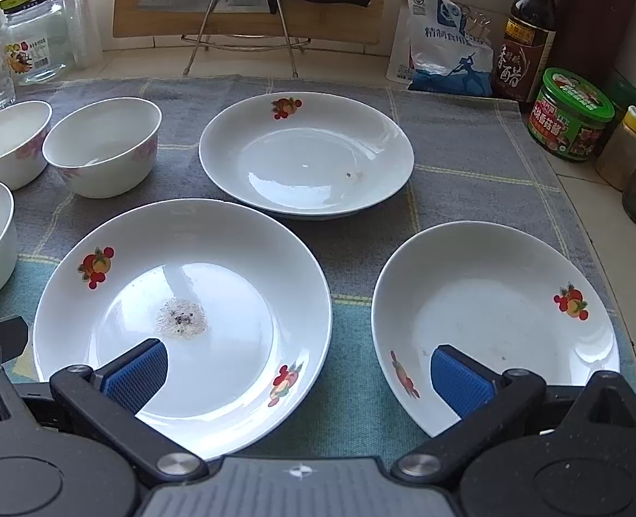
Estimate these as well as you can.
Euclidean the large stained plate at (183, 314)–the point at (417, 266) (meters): 0.155
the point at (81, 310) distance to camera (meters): 0.225
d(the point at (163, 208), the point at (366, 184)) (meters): 0.165
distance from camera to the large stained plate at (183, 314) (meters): 0.242
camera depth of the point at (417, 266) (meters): 0.270
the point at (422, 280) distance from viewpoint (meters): 0.275
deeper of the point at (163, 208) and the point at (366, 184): point at (366, 184)
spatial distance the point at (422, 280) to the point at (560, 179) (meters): 0.257
